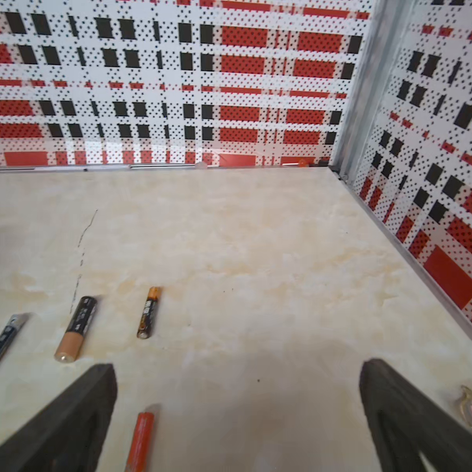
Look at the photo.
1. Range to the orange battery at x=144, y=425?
6.5 inches
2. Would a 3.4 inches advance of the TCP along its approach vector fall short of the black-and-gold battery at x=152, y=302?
Yes
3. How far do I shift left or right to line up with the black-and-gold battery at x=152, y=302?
2.9 inches left
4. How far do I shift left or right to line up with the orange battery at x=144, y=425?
2.3 inches left
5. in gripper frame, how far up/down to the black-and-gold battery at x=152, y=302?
2.7 inches down
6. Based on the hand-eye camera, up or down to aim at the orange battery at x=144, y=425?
Down
